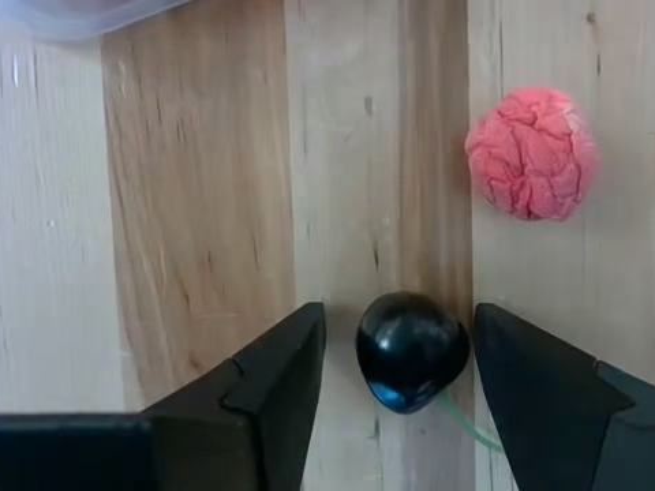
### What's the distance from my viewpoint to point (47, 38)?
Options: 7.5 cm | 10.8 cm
10.8 cm

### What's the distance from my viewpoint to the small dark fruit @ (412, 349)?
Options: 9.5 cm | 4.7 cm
9.5 cm

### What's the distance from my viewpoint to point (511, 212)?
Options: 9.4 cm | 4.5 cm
9.4 cm

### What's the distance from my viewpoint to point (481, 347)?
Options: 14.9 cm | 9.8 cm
9.8 cm

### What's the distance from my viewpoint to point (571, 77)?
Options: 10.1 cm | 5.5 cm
10.1 cm

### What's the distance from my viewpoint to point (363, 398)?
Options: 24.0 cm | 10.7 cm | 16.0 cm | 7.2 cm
10.7 cm

